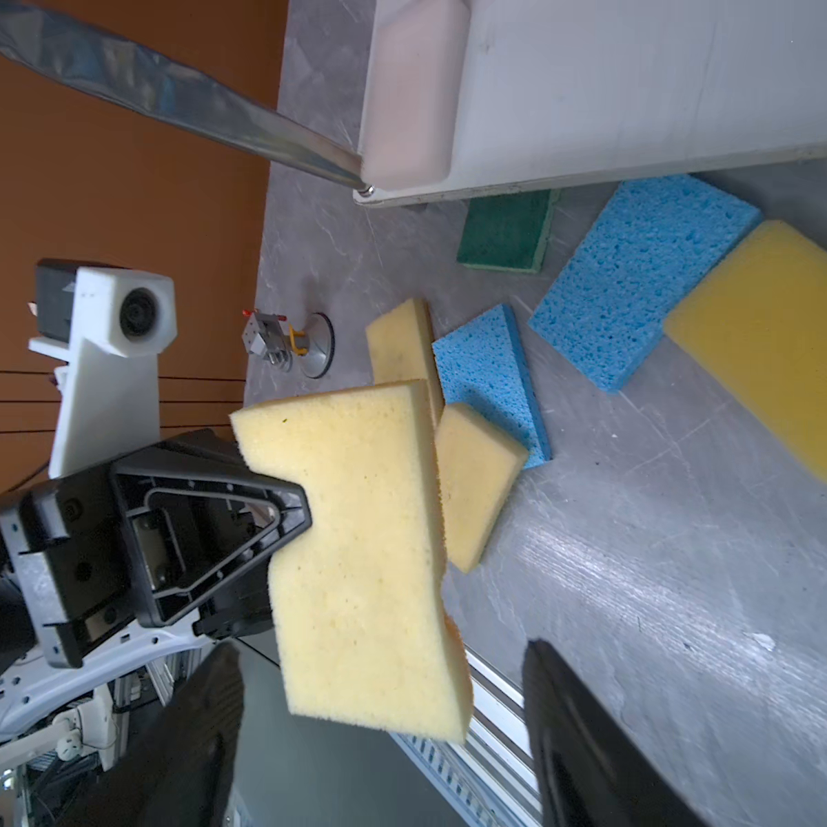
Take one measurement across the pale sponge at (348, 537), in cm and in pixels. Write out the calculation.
Real span ≈ 11.5 cm
Edges: (327, 394), (377, 727)
Apparent span = √((377 - 327)² + (727 - 394)²) = 337 px
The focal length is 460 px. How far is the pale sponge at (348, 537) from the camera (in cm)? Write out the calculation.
Depth = focal length · real span / apparent span = 460 · 11.5 / 337 = 15.7 cm
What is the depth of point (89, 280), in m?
0.180
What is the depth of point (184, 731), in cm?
7.0
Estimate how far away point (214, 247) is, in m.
0.697
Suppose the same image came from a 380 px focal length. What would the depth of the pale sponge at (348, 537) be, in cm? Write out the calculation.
Depth = focal length · real span / apparent span = 380 · 11.5 / 337 = 13.0 cm
